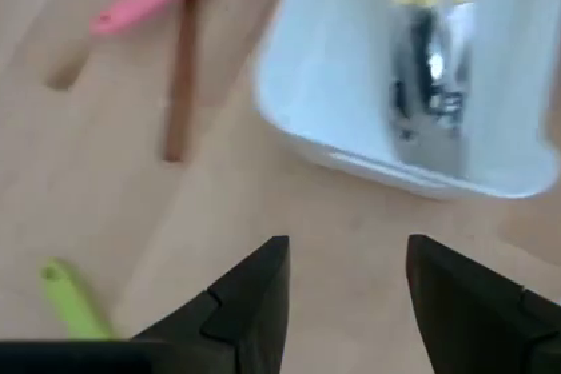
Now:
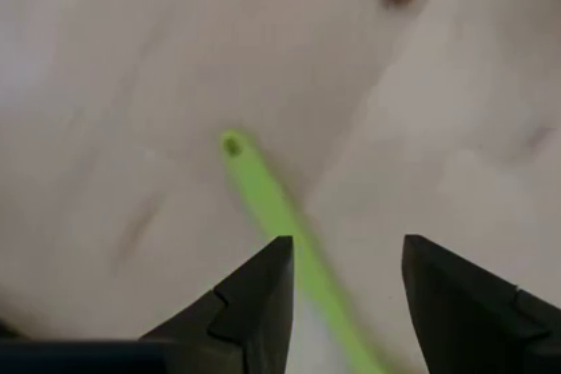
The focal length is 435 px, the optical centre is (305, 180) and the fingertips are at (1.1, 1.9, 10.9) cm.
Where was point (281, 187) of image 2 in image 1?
[91, 304]
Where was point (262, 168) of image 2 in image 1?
[72, 289]
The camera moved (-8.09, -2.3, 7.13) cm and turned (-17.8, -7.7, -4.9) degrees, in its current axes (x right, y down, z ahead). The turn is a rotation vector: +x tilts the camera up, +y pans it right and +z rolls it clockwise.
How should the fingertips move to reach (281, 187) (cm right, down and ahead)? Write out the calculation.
In image 1: (91, 304)
Lens distortion: small
Without the rotation = (91, 304) rotated by (17.8, 7.7, 4.9) degrees = (162, 148)
Disparity in x = 162 - 281 = -119 px
Pixels from centre = 162 - 305 = -143 px
Depth = (focal length * move right - pixels from centre * move ahead) / disparity = (435 * (-8.09) - (-143) * 7.13) / (-119) = (-3519.15 - (-1019.59)) / (-119) = -2499.56 / (-119) = 21.0 cm
Right of the camera = (x - centre x) * depth / focal length = (281 - 305) * 21.0 / 435 = -1.2 cm
Down from the camera = (y - centre y) * depth / focal length = (187 - 180) * 21.0 / 435 = 0.3 cm
Offset = (right, down, depth) - fingertips = (-1.2, 0.3, 21.0) - (1.1, 1.9, 10.9) = (-2.3, -1.6, 10.1) cm
If I closed now, would that point be between the fingertips? no
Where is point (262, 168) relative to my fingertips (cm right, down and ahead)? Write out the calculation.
In image 1: (72, 289)
Lens distortion: small
Without the rotation = (72, 289) rotated by (17.8, 7.7, 4.9) degrees = (145, 133)
Disparity in x = 145 - 262 = -117 px
Pixels from centre = 145 - 305 = -160 px
Depth = (focal length * move right - pixels from centre * move ahead) / disparity = (435 * (-8.09) - (-160) * 7.13) / (-117) = (-3519.15 - (-1140.8)) / (-117) = -2378.35 / (-117) = 20.3 cm
Right of the camera = (x - centre x) * depth / focal length = (262 - 305) * 20.3 / 435 = -2.0 cm
Down from the camera = (y - centre y) * depth / focal length = (168 - 180) * 20.3 / 435 = -0.6 cm
Offset = (right, down, depth) - fingertips = (-2.0, -0.6, 20.3) - (1.1, 1.9, 10.9) = (-3.1, -2.5, 9.4) cm
If I closed now, would that point be between the fingertips? no
